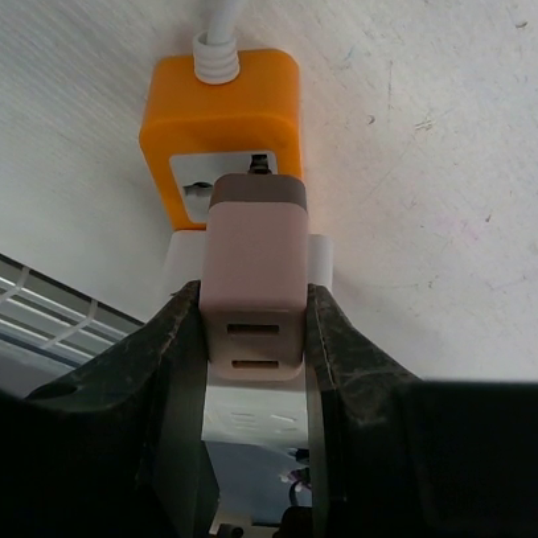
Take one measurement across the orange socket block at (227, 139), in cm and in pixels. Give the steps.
Actual size: about 4.8 cm
Edge pixels: (141, 145), (299, 135)
Apparent size = sqrt((299 - 141)^2 + (145 - 135)^2) = 158 px
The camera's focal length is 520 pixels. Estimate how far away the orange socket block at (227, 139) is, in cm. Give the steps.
Distance from the camera = focal length * actual size / apparent size = 520 * 4.8 / 158 = 15.8 cm
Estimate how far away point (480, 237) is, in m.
0.242
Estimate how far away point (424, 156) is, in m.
0.202
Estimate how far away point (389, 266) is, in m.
0.263
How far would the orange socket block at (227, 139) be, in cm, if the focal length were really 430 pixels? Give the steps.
Distance from the camera = focal length * actual size / apparent size = 430 * 4.8 / 158 = 13.1 cm
